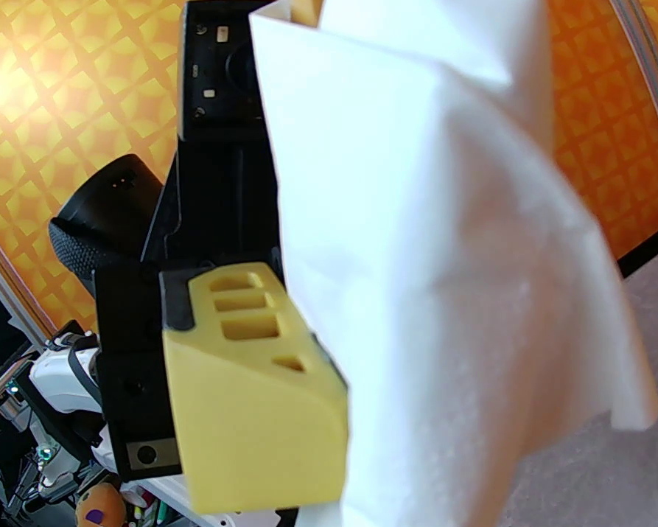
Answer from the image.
[request] How far does the spot at x=103, y=200 lie from the point of view of this shot?
[reply] 191 millimetres
[request] what is distance between the spot at x=185, y=49 and the spot at x=74, y=477
[reply] 1243 millimetres
[request] What's the camera's distance to the spot at x=631, y=493?
[reply] 372 millimetres
[request] Can you see whether the spot at x=74, y=477 or the spot at x=185, y=49 is farther from the camera?
[reply] the spot at x=74, y=477
[request] What's the depth to the spot at x=141, y=172?
[reply] 207 millimetres
[request] From where this photo was taken, how far away is the spot at x=119, y=389?
[reply] 126 millimetres
[request] I want to know how far the spot at x=339, y=74 is from the camera.
[reply] 54 millimetres
